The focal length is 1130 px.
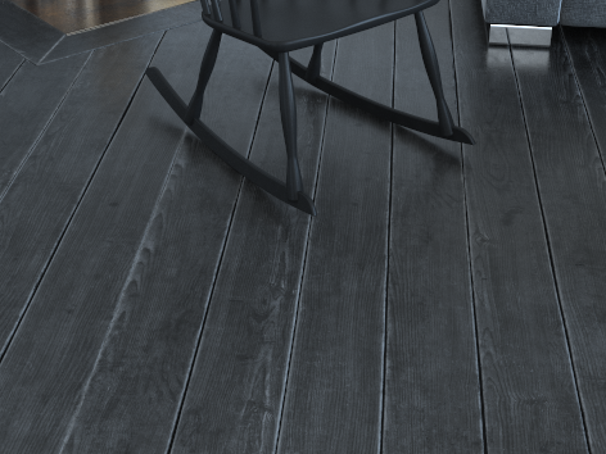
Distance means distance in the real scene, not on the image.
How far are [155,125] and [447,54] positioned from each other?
93cm

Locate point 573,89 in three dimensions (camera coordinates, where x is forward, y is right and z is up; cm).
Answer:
(310, 76, 38)

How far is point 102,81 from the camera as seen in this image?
10.1 ft

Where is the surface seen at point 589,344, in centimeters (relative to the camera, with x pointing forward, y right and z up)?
(215, 55, -22)

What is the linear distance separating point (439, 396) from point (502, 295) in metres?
0.34

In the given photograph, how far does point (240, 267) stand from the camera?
2.36 m

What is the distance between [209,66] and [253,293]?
68cm

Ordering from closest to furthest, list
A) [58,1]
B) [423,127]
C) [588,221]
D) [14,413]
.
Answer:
1. [14,413]
2. [588,221]
3. [423,127]
4. [58,1]

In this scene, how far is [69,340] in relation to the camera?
7.10 feet

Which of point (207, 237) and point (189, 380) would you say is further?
point (207, 237)

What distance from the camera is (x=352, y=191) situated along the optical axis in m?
2.62

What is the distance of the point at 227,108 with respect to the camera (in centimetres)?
297

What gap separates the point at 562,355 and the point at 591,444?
9.1 inches

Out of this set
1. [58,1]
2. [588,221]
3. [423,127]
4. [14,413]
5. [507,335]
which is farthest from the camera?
[58,1]

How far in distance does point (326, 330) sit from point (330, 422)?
0.25m

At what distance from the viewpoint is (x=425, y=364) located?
2.11m

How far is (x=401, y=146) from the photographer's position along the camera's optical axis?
110 inches

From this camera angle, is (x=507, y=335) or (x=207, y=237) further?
(x=207, y=237)

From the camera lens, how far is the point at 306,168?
271cm

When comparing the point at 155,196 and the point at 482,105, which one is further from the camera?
the point at 482,105

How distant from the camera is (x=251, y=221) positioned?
2.51m

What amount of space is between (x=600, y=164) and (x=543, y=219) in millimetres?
299

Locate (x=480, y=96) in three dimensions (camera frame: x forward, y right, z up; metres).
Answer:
(3.05, 0.49, 0.35)
